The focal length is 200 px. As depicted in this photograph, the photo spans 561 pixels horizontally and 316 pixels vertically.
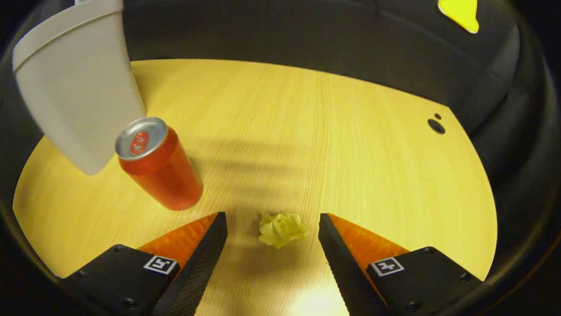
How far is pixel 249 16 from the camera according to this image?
31.8cm

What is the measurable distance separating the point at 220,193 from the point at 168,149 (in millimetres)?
105

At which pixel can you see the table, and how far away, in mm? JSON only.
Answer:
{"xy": [361, 151], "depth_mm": 297}

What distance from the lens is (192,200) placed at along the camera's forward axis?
0.21 m

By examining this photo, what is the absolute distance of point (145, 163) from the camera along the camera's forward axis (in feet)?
0.45

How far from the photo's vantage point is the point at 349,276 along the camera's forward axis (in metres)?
0.08

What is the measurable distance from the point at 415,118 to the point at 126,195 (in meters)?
0.59

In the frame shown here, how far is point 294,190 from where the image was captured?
24.6 centimetres

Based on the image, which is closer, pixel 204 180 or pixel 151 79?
pixel 204 180

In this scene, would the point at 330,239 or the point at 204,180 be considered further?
the point at 204,180

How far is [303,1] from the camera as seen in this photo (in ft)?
0.89

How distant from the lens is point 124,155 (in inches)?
5.13

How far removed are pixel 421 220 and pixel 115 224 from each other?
18.00 inches

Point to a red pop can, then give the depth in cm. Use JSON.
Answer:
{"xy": [159, 164], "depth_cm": 14.6}

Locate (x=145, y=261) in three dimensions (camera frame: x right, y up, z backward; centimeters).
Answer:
(-6.4, -6.0, -6.5)

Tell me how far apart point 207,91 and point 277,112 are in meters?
0.16

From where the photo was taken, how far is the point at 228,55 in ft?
1.44

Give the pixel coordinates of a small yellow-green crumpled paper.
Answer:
(282, 229)

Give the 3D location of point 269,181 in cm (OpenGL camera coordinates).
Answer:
(-1.4, -3.5, -25.1)

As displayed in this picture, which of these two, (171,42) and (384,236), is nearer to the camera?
(384,236)
